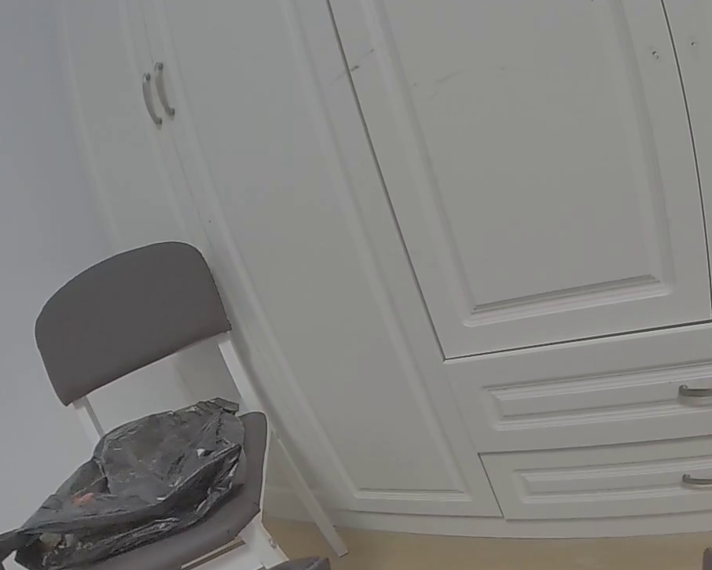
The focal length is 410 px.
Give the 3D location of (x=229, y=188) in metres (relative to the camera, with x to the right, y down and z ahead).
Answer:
(-0.226, -0.169, 0.747)

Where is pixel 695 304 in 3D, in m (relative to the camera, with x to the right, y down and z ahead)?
(0.415, 0.010, 0.388)

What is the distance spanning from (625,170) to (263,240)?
575 millimetres

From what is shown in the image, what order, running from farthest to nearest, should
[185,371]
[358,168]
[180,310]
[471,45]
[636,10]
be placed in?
[185,371] → [180,310] → [358,168] → [471,45] → [636,10]

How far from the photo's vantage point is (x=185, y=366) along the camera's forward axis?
1036mm

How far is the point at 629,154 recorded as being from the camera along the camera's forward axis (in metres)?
0.40

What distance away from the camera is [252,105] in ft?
2.19

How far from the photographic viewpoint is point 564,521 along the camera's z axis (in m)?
0.61

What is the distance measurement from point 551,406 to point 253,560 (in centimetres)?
47.1

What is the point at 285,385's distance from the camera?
0.85m

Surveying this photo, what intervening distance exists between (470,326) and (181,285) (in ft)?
1.76

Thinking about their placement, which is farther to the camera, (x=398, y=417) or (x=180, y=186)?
(x=180, y=186)

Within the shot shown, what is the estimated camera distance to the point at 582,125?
417mm

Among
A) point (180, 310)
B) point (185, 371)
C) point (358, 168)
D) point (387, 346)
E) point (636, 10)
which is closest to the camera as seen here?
point (636, 10)

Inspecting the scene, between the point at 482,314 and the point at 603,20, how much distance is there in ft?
1.35

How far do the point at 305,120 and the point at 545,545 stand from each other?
2.852ft

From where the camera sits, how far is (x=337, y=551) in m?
0.88

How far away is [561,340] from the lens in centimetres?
50.2

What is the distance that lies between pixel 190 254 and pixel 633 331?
2.494 feet

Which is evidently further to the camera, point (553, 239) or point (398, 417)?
point (398, 417)

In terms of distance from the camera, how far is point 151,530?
18.32 inches

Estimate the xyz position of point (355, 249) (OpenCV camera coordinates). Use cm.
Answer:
(-0.1, -5.4, 64.3)
